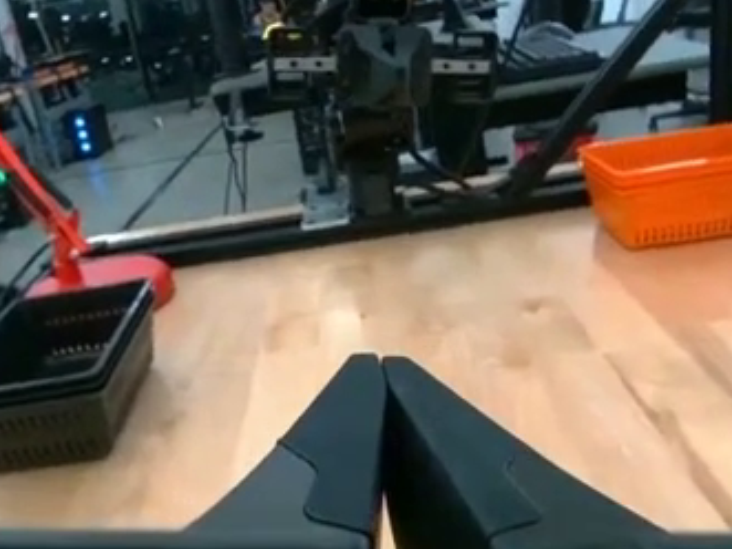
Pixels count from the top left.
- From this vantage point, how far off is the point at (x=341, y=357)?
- It's roughly 20.8 inches from the lens.
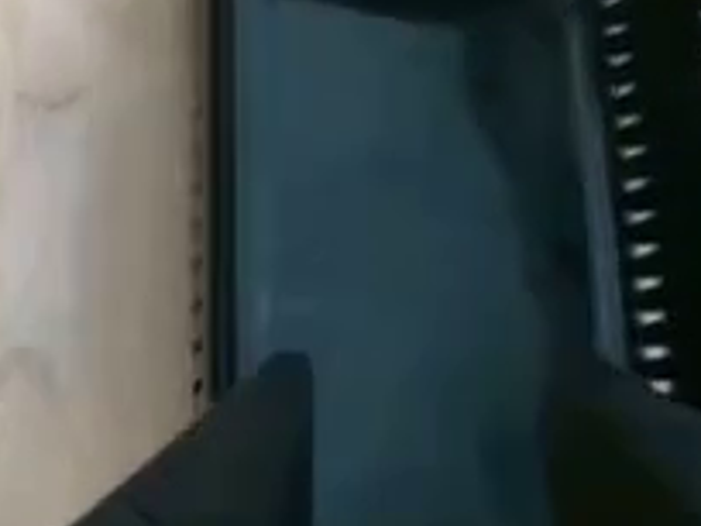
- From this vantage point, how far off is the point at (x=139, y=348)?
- It's roughly 7.8 inches from the lens.
